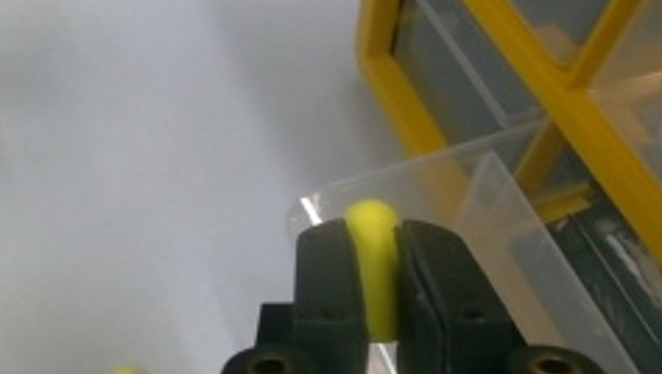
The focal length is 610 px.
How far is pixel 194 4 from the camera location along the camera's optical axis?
15.69 inches

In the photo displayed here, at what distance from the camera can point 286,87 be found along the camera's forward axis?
1.192ft

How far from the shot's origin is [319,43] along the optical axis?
38.5 cm

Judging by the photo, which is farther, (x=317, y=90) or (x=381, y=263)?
(x=317, y=90)

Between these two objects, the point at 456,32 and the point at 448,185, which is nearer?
the point at 448,185

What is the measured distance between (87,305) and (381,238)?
0.229 metres

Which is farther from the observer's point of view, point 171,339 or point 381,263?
point 171,339

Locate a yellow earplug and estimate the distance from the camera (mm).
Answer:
(372, 266), 92 mm

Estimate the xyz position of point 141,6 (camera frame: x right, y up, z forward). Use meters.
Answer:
(-0.121, 0.114, 0.393)

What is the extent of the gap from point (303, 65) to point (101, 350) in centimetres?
20.0

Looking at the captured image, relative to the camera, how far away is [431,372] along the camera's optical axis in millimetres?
74

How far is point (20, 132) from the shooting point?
0.332 metres

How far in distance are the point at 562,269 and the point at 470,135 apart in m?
0.105

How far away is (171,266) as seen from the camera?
294mm

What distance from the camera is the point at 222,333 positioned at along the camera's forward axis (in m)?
0.277

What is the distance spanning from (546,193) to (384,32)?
0.415 ft

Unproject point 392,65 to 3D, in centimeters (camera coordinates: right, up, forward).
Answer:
(3.4, 6.7, 34.4)

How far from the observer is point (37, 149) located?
327 mm
